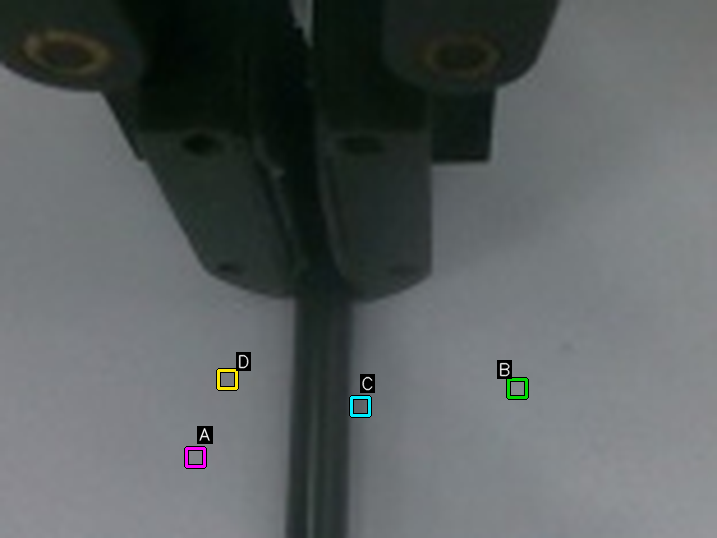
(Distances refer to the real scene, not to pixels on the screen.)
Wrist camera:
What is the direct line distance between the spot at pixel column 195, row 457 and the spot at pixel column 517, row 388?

3.3cm

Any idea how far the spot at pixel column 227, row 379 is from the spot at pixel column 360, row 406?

Around 1.4cm.

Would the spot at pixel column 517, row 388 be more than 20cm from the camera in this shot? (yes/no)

no

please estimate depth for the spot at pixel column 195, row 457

Roughly 10.1cm from the viewpoint.

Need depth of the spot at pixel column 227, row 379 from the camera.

Its depth is about 10.3cm.

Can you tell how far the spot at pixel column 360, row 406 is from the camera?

Roughly 10.2cm.

